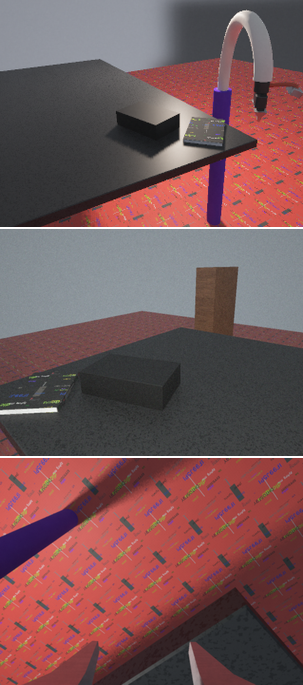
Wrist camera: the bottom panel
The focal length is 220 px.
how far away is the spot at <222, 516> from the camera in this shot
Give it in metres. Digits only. 0.983
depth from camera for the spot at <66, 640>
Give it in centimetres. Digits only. 132.0
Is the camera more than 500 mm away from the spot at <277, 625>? yes
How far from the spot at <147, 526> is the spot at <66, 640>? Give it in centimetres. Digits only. 84.8
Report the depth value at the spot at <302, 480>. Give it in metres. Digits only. 0.913
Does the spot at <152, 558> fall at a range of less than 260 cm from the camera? yes
